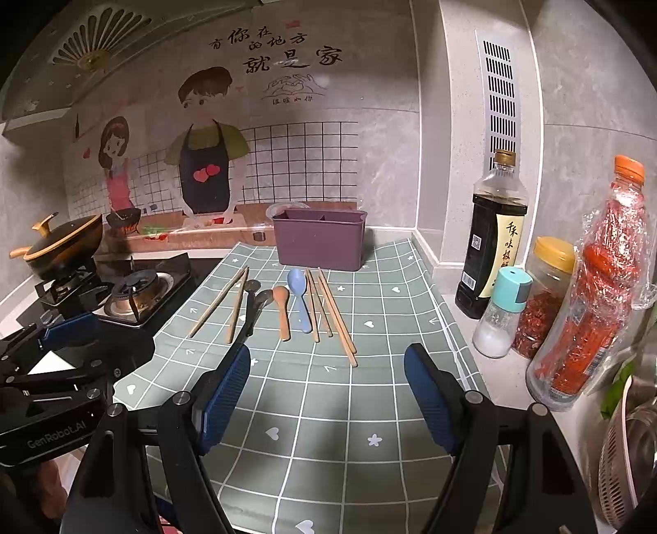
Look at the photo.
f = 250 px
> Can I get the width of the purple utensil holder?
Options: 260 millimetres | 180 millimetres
180 millimetres
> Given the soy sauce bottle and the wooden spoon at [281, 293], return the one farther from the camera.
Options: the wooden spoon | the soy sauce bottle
the wooden spoon
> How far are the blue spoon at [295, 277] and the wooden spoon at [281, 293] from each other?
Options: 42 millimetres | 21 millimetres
42 millimetres
